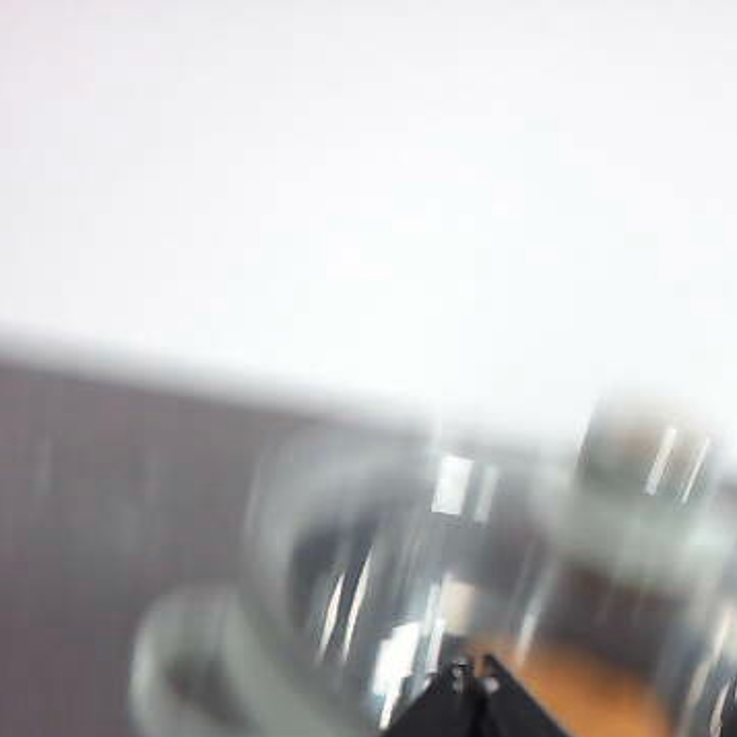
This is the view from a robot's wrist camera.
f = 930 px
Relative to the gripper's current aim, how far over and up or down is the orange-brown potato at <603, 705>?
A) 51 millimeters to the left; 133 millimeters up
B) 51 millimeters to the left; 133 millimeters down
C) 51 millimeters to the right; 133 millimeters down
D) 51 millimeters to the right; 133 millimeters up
C

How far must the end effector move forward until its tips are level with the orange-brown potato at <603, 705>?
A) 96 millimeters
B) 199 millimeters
B

